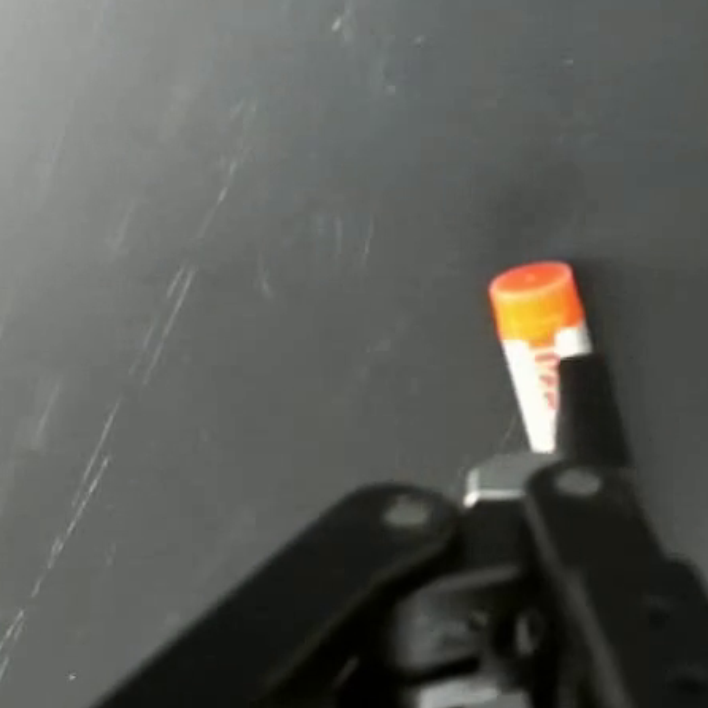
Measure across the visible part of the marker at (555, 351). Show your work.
Actual size ≈ 1.7 cm
Endpoints: (507, 366), (589, 342)
Apparent size = √((589 − 507)² + (366 − 342)²) = 85 px
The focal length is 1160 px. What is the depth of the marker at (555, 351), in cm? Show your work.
Depth = focal length × actual size ÷ apparent size = 1160 × 1.7 ÷ 85 = 23.2 cm
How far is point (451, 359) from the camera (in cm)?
24.4
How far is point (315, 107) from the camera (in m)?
0.225
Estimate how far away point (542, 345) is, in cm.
22.7
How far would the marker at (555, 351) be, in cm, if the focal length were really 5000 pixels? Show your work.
Depth = focal length × actual size ÷ apparent size = 5000 × 1.7 ÷ 85 = 100.0 cm
